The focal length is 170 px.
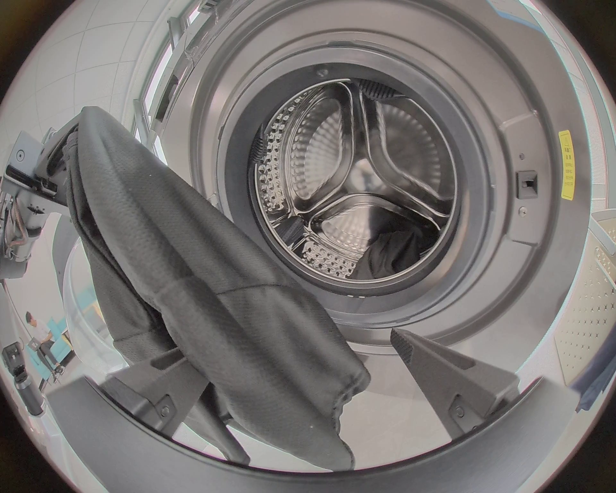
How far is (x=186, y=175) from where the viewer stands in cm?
24.6

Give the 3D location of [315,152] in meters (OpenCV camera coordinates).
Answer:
(0.019, -0.246, 0.403)

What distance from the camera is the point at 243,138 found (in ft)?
0.598

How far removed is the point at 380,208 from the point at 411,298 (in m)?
0.289

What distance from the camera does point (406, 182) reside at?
0.338 m

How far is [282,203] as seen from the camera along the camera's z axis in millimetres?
503

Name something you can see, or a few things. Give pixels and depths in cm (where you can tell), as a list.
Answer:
- drum (358, 185): 39.6 cm
- dark grey garment (212, 289)

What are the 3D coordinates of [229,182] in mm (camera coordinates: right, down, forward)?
(-112, -90, 216)

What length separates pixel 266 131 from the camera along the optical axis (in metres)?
0.205

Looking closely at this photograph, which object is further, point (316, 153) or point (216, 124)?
point (316, 153)

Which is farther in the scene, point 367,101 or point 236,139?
point 367,101

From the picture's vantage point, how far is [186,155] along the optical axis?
22.1 centimetres

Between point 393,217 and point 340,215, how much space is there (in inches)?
5.80

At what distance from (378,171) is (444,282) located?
0.306 meters

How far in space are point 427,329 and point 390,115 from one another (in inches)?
16.24

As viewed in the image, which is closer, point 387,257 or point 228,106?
point 228,106

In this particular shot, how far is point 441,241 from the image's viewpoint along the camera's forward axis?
175 millimetres

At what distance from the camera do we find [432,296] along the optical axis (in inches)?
5.60
